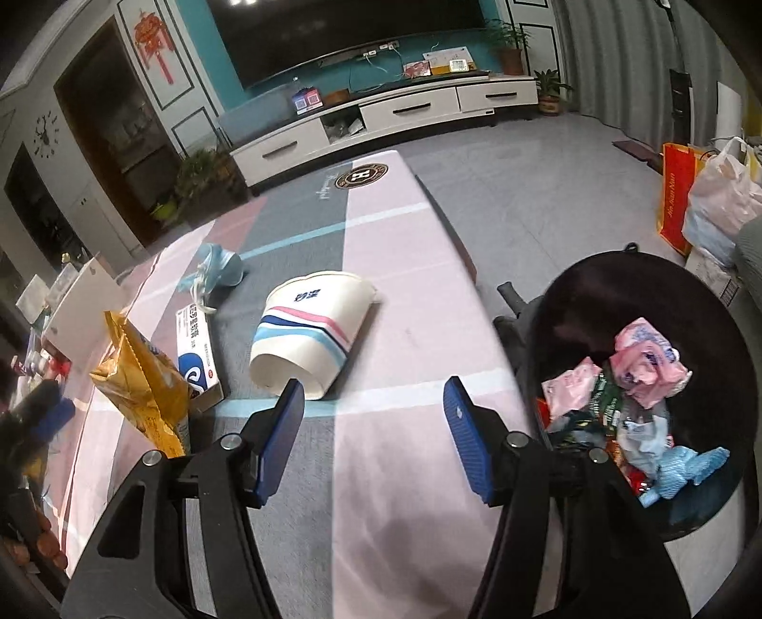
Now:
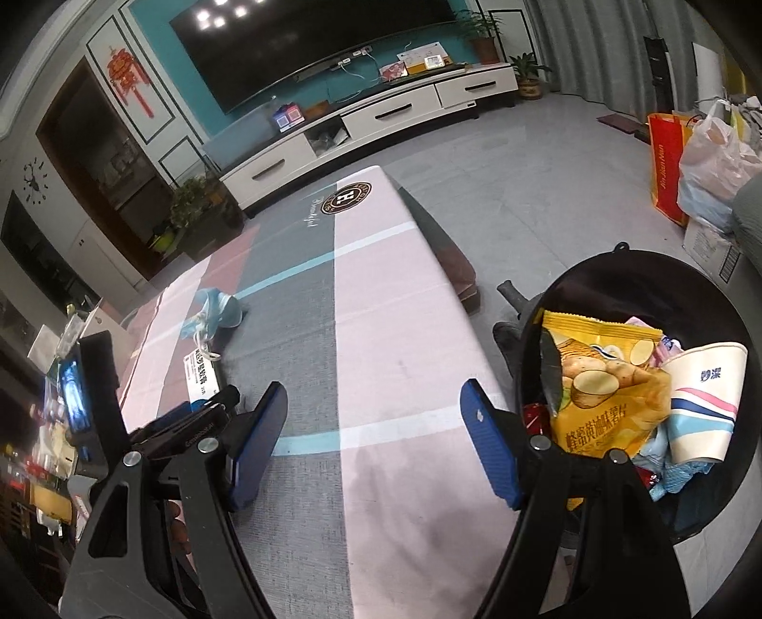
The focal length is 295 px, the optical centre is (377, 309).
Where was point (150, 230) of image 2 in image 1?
[153, 198]
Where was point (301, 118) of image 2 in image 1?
[320, 103]
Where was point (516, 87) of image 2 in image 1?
[535, 101]
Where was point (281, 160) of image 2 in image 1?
[294, 142]
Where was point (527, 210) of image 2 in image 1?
[533, 220]
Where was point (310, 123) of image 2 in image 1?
[328, 109]
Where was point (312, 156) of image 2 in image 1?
[325, 142]
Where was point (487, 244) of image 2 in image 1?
[490, 247]
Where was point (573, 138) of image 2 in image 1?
[586, 157]
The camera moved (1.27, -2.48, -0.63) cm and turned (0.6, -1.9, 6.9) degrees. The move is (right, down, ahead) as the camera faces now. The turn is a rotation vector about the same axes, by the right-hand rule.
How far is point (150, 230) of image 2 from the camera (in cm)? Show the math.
In image 1: (153, 198)
Lens distortion: too large to triangulate
Depth ≈ 244.9 cm
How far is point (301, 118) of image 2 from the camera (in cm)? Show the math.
In image 1: (320, 103)
Lens distortion: too large to triangulate
Depth ≈ 145.1 cm
